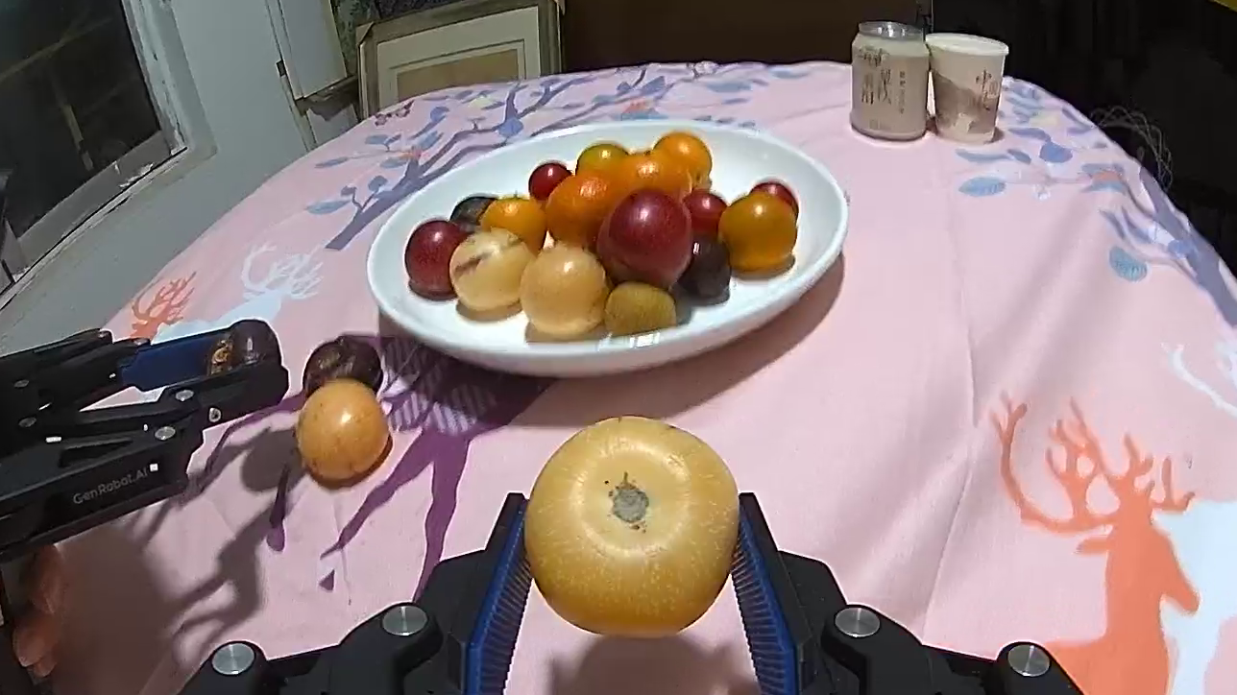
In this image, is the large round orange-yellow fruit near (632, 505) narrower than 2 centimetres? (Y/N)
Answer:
N.
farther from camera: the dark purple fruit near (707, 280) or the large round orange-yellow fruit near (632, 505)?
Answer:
The dark purple fruit.
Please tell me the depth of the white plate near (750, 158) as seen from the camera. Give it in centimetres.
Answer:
Around 35.8 centimetres.
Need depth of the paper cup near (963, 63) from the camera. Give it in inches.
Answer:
Around 14.4 inches.
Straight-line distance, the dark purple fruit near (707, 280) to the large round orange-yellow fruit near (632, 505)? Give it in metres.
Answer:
Around 0.171 metres.
